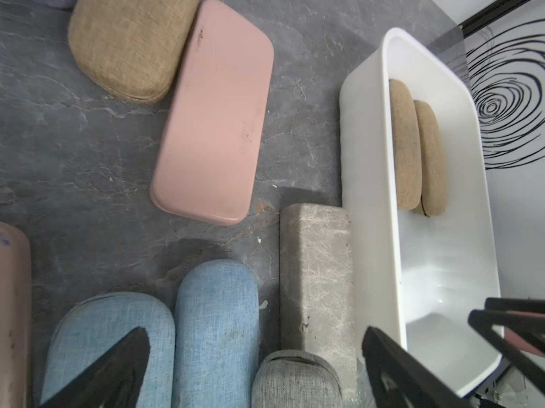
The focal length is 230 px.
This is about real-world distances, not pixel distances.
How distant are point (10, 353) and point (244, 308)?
0.385 feet

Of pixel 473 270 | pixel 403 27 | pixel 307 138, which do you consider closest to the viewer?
pixel 307 138

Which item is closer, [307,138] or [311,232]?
[311,232]

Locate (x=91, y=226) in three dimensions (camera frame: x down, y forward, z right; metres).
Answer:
(0.014, 0.139, -0.117)

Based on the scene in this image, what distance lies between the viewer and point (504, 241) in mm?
598

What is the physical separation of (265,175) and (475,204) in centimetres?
32.2

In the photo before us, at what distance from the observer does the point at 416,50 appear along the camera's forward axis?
0.927 ft

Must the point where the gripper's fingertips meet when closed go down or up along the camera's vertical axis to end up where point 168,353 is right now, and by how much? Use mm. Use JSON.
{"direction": "down", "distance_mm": 29}

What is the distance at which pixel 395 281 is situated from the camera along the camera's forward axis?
188 millimetres

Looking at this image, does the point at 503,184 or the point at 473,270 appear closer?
the point at 473,270

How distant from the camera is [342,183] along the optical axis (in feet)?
0.845

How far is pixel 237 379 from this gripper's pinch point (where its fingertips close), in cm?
8.0

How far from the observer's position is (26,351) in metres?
0.103

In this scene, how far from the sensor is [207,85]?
16.4 centimetres

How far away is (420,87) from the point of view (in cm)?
35.5

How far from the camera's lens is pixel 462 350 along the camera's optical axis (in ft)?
1.040

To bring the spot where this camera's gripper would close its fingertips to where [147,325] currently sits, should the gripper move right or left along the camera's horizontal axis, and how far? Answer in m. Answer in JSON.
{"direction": "left", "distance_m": 0.064}

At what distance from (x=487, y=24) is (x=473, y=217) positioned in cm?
58.0

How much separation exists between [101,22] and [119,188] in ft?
0.306

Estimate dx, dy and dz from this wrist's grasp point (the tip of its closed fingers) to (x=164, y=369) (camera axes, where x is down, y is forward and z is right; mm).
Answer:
(36, 30, -55)

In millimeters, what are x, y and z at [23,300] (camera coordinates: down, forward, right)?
(45, 105, -125)

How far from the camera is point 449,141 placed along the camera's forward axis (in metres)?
0.374

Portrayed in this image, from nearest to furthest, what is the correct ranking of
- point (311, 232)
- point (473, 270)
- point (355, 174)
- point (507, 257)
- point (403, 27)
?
point (311, 232) → point (355, 174) → point (473, 270) → point (403, 27) → point (507, 257)

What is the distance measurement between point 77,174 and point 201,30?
129 millimetres

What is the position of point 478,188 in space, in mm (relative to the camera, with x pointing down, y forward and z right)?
(-21, 346, 291)

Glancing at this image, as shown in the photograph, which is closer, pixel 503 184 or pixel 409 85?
pixel 409 85

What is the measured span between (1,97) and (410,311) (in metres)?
0.455
